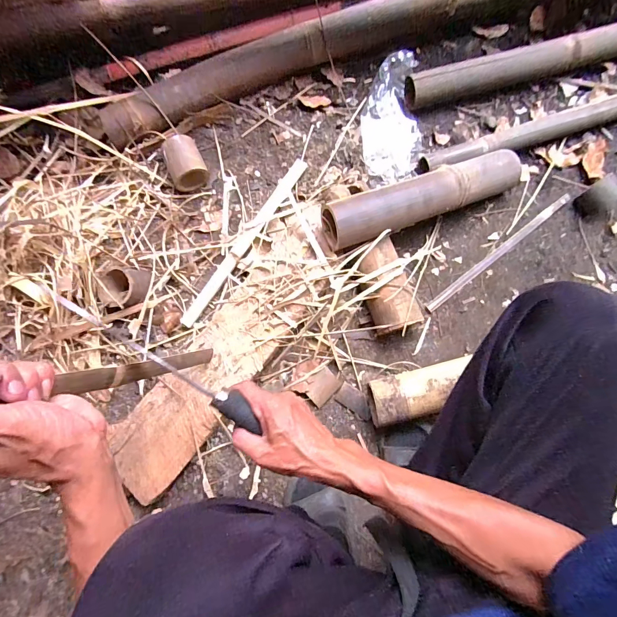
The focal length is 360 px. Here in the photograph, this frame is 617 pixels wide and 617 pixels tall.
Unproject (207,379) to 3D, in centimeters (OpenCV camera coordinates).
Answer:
(-16.9, 11.9, 60.3)

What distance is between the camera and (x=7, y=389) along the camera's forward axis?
0.251m

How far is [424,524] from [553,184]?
2.469ft

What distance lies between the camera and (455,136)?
76.0 cm

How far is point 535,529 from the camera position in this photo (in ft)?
1.014

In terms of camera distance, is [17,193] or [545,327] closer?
[545,327]

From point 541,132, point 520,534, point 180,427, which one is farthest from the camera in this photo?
point 541,132

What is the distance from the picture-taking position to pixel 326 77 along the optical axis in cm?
77.1

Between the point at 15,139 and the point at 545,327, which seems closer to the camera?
the point at 545,327

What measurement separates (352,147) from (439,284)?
13.03 inches

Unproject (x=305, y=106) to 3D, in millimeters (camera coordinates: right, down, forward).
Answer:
(-7, -429, 764)

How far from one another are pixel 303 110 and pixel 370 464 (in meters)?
0.706

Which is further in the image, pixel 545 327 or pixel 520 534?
pixel 545 327

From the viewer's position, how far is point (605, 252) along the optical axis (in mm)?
735

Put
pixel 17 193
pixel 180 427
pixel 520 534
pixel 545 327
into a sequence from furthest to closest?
1. pixel 17 193
2. pixel 180 427
3. pixel 545 327
4. pixel 520 534

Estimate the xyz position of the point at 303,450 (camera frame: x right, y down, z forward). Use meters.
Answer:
(-0.005, 0.141, 0.358)

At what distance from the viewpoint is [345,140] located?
747 mm

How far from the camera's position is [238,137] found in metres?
0.754

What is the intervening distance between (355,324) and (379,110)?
0.457 meters

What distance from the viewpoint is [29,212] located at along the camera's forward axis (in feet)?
2.112

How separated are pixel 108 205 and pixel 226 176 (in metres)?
0.229

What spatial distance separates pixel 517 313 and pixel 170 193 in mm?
648

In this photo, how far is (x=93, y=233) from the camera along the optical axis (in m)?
0.651
